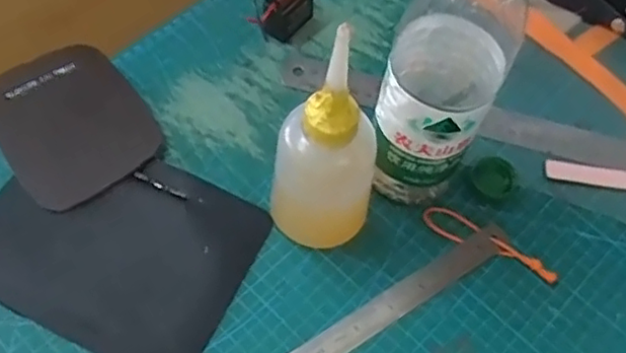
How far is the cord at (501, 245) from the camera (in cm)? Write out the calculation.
Edge pixels: (423, 211), (558, 279)
True span ≈ 10.0 cm
Span in the image = √((558 − 423)² + (279 − 211)²) = 151 px
Focal length ≈ 660 px
Depth = focal length × true span ÷ span in the image = 660 × 10.0 ÷ 151 = 43.7 cm
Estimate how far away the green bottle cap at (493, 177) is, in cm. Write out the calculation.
Edge pixels: (470, 176), (515, 176)
True span ≈ 3.2 cm
Span in the image = 515 − 470 = 45 px
Depth = focal length × true span ÷ span in the image = 660 × 3.2 ÷ 45 = 46.9 cm
